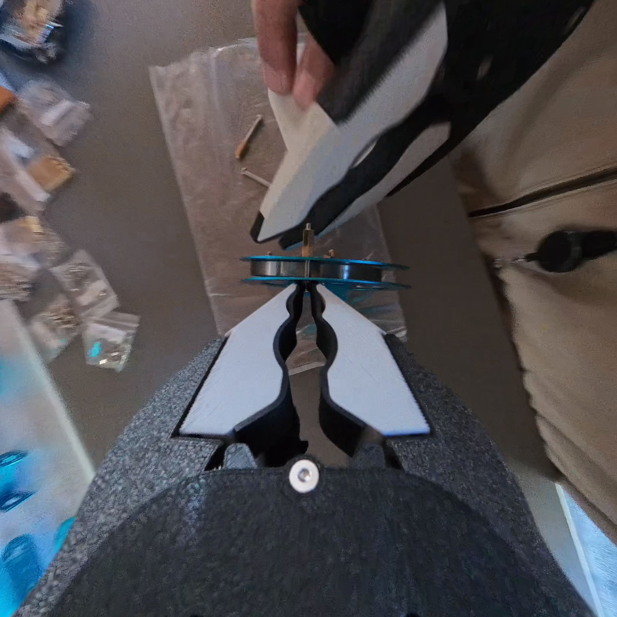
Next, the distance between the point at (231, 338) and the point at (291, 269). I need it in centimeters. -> Measured in 3D, the distance from the point at (231, 338) to the point at (291, 269) is 5.9 cm.
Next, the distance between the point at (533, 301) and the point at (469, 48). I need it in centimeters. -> Measured in 3D, the distance from the point at (533, 301) to the point at (469, 48) is 21.5 cm.
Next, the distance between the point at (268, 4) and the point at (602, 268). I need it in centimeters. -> Measured in 3D, the distance from the point at (268, 4) to the point at (602, 268) is 24.5 cm.
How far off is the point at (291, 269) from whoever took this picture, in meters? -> In this image, the depth of the point at (291, 269) is roughly 0.139 m.
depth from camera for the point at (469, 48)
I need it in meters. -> From the viewpoint of this photo, the point at (469, 48) is 0.089 m away.
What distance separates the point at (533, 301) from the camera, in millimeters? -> Measured from the camera, the point at (533, 301) is 228 mm away.
